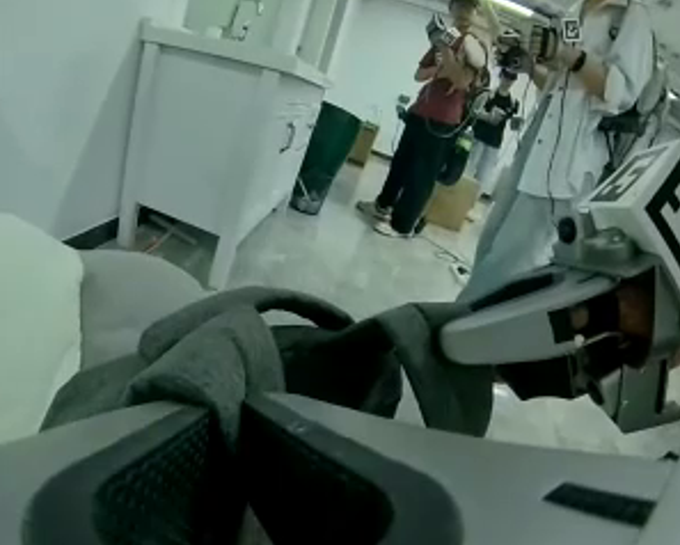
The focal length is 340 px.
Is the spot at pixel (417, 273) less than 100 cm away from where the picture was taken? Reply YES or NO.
NO
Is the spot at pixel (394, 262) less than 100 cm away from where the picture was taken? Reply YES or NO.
NO
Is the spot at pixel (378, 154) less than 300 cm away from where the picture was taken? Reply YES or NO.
NO
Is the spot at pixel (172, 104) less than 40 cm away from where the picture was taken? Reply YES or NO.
NO
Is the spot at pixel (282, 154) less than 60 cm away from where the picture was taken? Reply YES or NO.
NO
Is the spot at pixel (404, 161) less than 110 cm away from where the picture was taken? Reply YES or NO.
NO
